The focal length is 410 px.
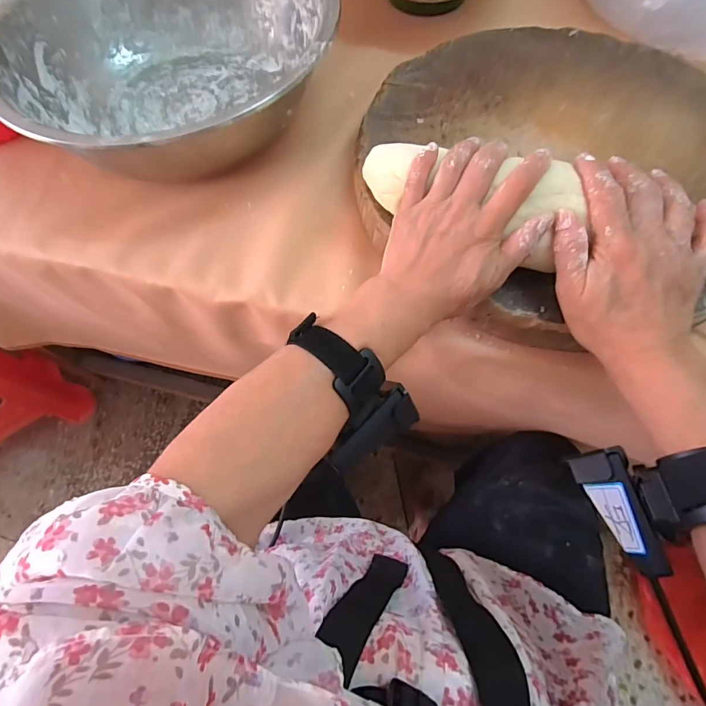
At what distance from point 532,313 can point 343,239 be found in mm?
178

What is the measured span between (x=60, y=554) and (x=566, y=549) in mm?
467

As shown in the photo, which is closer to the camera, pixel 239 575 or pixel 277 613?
pixel 239 575

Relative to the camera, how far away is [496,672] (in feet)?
0.86

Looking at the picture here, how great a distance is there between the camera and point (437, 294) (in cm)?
29.1

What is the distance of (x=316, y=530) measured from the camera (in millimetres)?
450

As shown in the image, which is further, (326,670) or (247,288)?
(247,288)

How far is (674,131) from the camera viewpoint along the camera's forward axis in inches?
15.47

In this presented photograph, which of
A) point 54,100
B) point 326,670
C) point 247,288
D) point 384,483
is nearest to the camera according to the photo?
point 326,670

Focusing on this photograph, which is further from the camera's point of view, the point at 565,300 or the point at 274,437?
the point at 565,300

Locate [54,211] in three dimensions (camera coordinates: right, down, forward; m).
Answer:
(-0.317, -0.151, 0.404)

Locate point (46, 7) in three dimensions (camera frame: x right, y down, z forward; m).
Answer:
(-0.338, -0.381, 0.404)

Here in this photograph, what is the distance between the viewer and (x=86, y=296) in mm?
465

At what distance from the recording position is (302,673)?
0.20m

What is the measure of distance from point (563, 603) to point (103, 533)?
422 millimetres

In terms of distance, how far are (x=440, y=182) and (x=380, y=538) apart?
0.32 m

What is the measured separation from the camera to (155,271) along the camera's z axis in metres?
0.38

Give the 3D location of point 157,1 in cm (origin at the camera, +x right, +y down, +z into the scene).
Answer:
(-24.1, -43.5, 46.4)

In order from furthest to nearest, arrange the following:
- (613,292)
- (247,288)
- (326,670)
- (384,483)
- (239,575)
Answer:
(384,483)
(247,288)
(613,292)
(326,670)
(239,575)

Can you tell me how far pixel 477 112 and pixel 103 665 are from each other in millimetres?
472

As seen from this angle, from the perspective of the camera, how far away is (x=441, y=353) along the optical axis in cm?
36.7

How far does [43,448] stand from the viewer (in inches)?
39.63

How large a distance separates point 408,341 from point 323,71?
1.228ft
